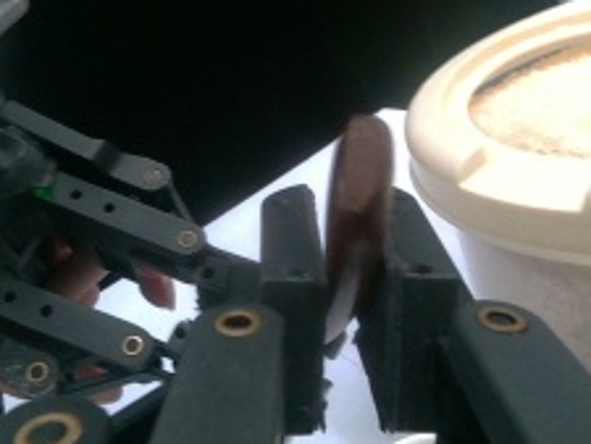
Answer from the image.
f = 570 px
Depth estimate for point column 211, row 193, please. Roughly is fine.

50 inches.

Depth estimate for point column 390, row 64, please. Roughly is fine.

58 inches.

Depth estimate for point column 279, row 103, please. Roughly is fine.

52 inches.

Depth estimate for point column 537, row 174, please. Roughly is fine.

7 inches.

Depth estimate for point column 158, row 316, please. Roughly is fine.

18 inches.

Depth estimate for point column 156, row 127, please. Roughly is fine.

46 inches.

